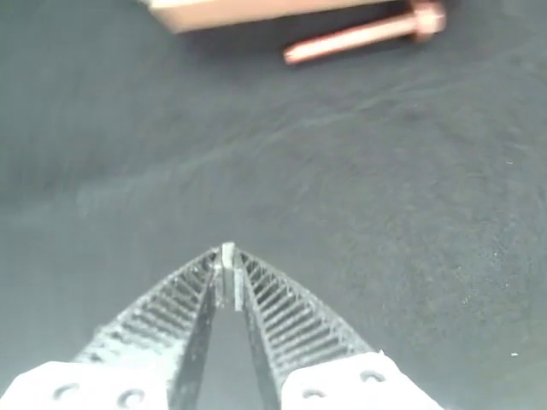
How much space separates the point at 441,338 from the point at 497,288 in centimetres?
4.0

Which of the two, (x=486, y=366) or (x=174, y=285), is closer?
(x=174, y=285)

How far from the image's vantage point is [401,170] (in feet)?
0.654

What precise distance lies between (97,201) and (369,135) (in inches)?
5.79

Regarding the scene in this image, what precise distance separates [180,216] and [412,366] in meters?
0.153

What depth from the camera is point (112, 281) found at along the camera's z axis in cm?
21.3

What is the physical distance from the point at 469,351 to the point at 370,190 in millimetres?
107

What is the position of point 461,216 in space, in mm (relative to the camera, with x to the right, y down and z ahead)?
(99, 6, 202)

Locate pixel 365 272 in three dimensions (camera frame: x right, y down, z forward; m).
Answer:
(0.050, 0.036, 0.209)

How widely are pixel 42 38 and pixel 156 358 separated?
186 mm

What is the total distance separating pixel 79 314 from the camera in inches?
8.52

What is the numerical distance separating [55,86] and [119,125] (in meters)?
0.037

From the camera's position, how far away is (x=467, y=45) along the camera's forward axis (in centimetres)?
19.0

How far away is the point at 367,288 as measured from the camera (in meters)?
0.210

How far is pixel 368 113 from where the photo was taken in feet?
0.646

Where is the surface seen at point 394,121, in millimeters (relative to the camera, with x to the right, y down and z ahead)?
(62, -43, 197)

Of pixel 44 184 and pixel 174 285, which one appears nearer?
pixel 174 285

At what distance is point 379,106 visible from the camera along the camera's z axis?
0.196m

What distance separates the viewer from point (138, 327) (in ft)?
0.299

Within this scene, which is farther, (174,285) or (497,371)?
(497,371)

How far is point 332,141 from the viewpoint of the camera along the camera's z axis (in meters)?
0.200
